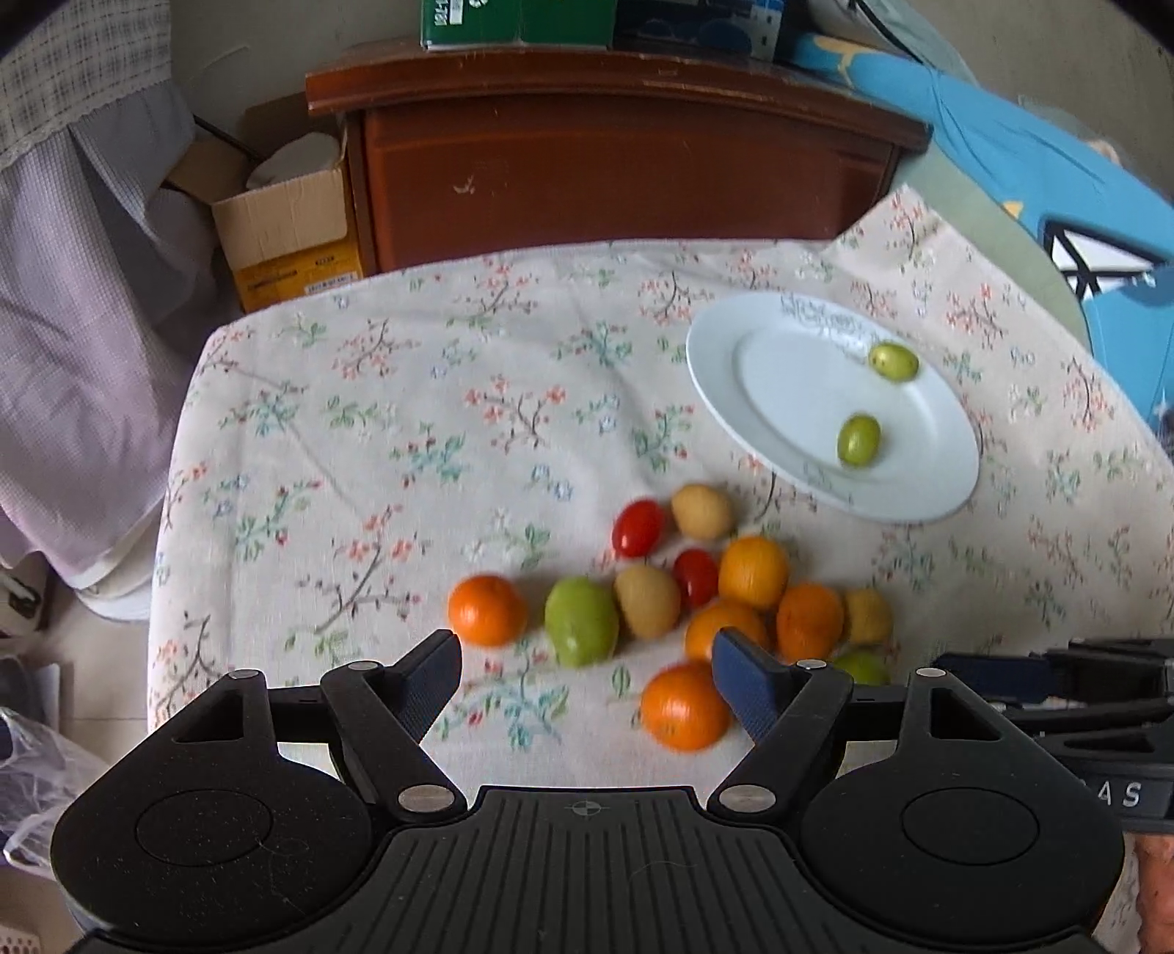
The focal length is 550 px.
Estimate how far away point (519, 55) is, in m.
0.24
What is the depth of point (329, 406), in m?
0.28
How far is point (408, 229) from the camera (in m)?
0.32
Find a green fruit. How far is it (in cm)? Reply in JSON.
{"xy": [580, 607], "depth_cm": 19.9}
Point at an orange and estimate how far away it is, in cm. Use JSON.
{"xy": [682, 707], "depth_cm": 17.5}
